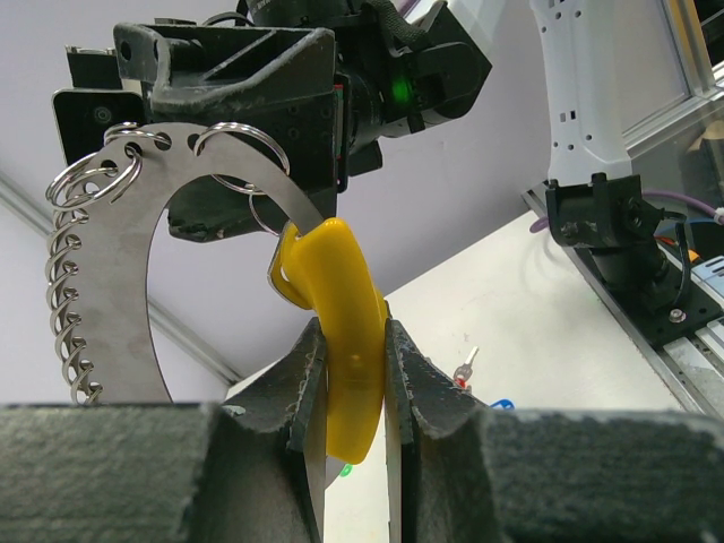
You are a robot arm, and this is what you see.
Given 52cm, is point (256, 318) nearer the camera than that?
no
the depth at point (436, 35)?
28.5cm
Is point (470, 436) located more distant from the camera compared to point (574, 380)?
no
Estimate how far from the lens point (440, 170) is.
75.3cm
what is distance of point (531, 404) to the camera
46.9cm
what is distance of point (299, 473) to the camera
6.7cm
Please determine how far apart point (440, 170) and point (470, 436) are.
74.9cm
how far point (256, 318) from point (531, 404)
60.3cm
